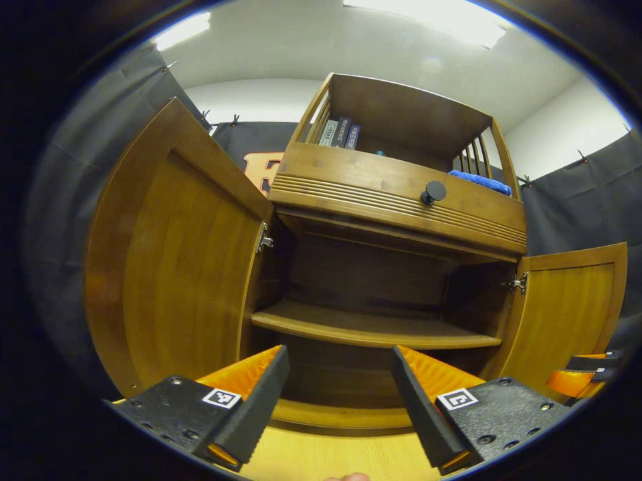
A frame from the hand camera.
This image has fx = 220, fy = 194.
sensor-to-point at [456, 152] distance ... 671 mm.
the point at [304, 162] distance from viewpoint ... 353 mm.
depth margin the point at [331, 132] over the point at [498, 307] ... 272 mm.
line length the point at [304, 162] to the point at [456, 152] ... 699 mm.
the point at [309, 117] camera range ... 434 mm.
the point at [461, 339] depth value ... 330 mm.
